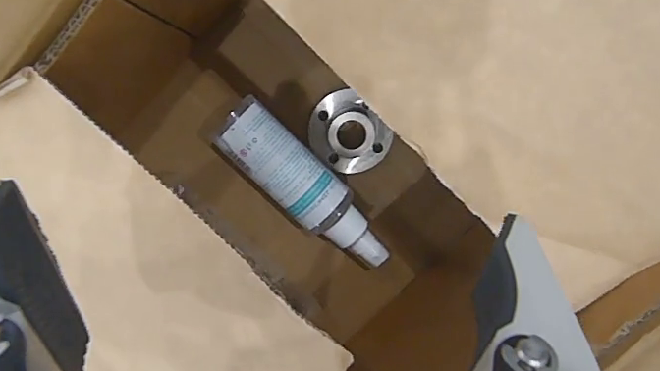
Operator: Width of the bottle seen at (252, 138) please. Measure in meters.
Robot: roughly 0.039 meters
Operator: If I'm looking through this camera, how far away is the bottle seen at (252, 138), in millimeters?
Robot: Roughly 297 millimeters.
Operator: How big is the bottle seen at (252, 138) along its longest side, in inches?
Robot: I'd put the bottle seen at (252, 138) at 5.9 inches.
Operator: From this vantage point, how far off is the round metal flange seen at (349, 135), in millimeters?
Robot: It's 325 millimeters away.
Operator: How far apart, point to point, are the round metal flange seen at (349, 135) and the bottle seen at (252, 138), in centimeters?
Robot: approx 7.2 centimeters
